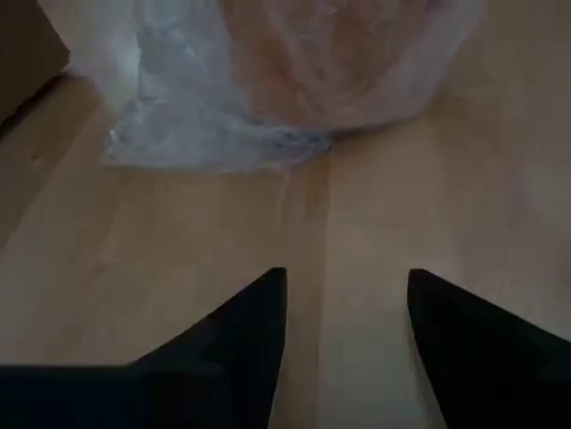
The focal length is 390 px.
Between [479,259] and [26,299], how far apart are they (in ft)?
0.509

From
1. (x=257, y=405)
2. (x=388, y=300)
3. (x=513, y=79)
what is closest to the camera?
(x=257, y=405)

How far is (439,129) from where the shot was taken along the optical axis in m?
0.155

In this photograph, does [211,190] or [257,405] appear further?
[211,190]

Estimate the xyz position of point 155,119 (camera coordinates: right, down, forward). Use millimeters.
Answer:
(-59, -43, 178)

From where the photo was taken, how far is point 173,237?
145 mm

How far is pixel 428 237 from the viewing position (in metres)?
0.129

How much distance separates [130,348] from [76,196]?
79mm

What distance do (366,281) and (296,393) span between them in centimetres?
4.0

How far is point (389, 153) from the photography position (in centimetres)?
15.2

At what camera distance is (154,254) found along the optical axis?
0.141 meters

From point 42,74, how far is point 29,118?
0.025 meters

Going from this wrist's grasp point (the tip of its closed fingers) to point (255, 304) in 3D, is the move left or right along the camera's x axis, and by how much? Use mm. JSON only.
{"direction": "left", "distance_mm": 23}

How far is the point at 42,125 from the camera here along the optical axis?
21.0 centimetres

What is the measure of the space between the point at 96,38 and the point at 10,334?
20.7 cm

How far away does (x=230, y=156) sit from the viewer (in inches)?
6.39

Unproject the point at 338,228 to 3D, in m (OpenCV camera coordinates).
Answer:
(0.019, 0.005, 0.136)

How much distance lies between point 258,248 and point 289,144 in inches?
1.92

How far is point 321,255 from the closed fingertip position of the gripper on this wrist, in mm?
24

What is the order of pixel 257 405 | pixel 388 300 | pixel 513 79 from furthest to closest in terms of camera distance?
pixel 513 79 > pixel 388 300 > pixel 257 405

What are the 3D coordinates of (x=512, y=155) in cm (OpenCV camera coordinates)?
(8.7, -2.3, 14.3)

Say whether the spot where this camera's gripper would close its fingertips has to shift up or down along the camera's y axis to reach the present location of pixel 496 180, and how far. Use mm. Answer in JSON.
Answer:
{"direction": "up", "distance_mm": 33}

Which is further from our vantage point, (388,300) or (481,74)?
(481,74)

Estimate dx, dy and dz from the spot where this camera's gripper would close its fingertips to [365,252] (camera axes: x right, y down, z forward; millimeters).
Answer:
(10, -8, 21)

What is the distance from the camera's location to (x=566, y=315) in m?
0.105

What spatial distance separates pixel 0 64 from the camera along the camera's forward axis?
0.198 m
